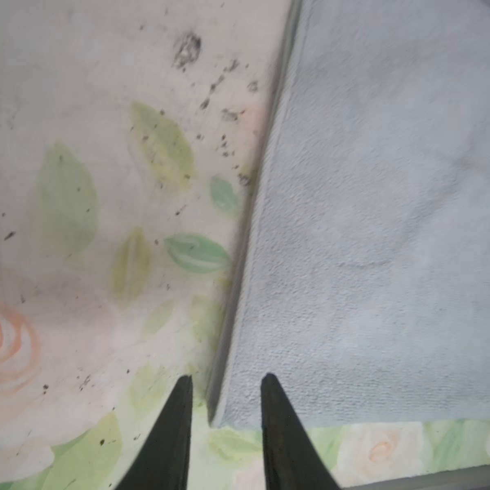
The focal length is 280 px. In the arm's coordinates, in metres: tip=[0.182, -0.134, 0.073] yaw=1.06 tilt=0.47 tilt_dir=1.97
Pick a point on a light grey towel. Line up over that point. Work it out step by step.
Light grey towel: pixel (441, 160)
Spot straight below the gripper: (192, 322)
Offset right in the picture ≈ 0.173 m
Offset up in the picture ≈ 0.090 m
Picture right, in the arm's axes = (cos(yaw), sin(yaw)) = (cos(1.06), sin(1.06)) = (0.489, 0.872)
Picture up, in the arm's axes = (-sin(yaw), cos(yaw)) = (-0.872, 0.489)
Move = offset right × picture right + offset up × picture up = 0.173 × (0.489, 0.872) + 0.090 × (-0.872, 0.489) = (0.006, 0.195) m
Target = tip + move = (0.182, -0.134) + (0.006, 0.195) = (0.188, 0.061) m
Distance to move = √(0.006² + 0.195²) = 0.195 m
Lined up to begin with (within 0.02 m)? 0.195 ≥ 0.02, so no
